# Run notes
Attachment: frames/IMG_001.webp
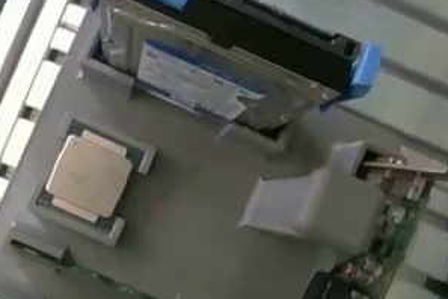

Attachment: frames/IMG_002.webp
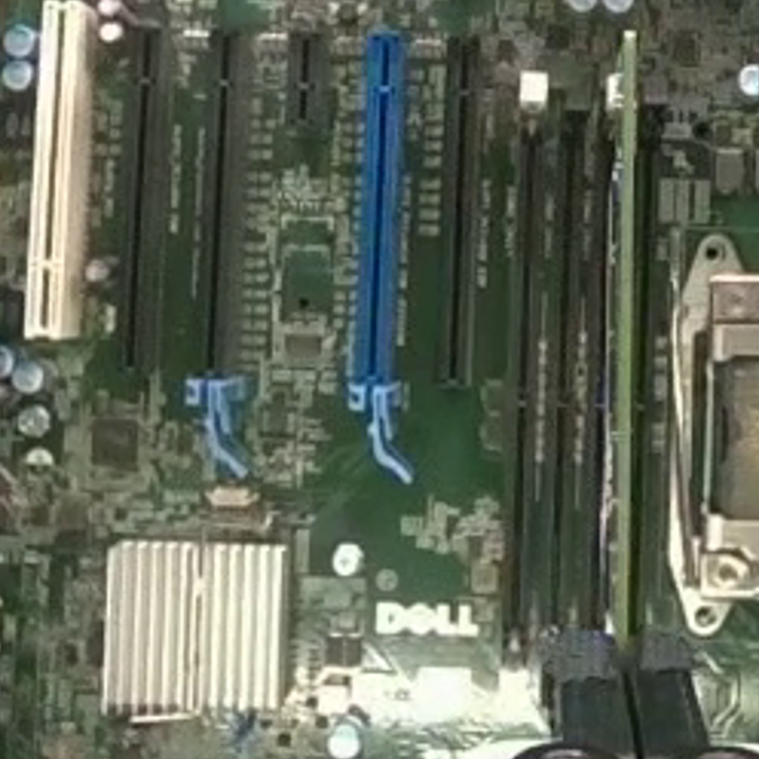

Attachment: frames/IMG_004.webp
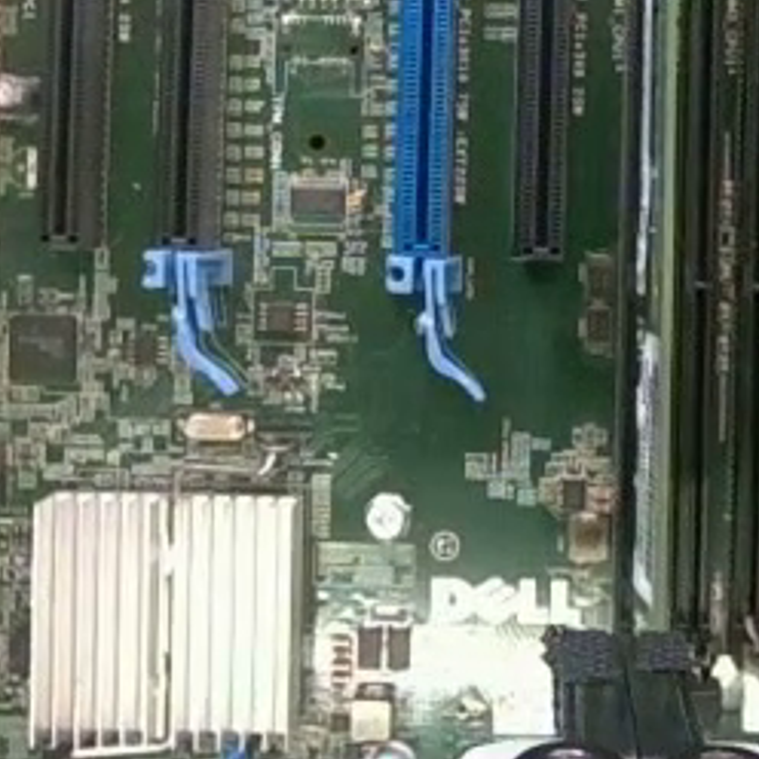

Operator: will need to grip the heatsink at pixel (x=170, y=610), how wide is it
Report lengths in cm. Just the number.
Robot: 4.5
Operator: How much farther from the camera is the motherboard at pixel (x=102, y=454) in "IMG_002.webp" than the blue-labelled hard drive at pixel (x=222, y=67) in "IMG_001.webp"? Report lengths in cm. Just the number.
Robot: 5.9
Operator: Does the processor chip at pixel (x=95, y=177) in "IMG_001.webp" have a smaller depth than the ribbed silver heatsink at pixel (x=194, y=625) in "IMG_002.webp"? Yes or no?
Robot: no
